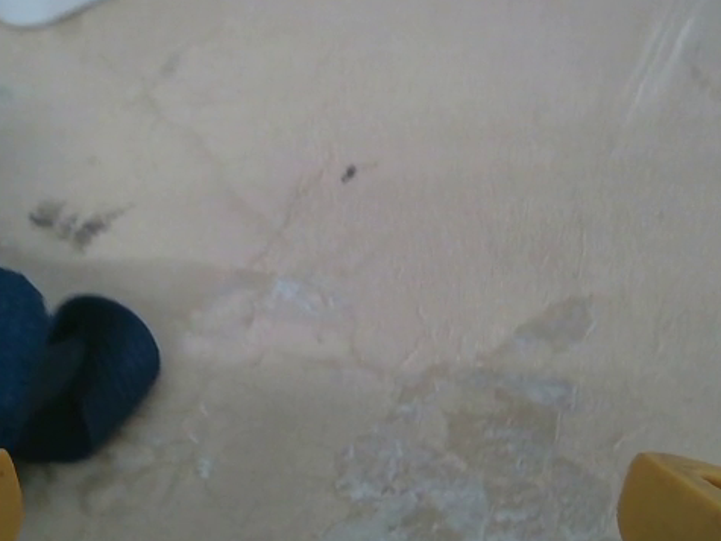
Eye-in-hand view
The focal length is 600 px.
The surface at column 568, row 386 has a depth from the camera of 16.8 centimeters.
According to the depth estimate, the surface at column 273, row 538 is 14.1 centimeters from the camera.
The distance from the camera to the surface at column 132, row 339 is 15.5 centimeters.
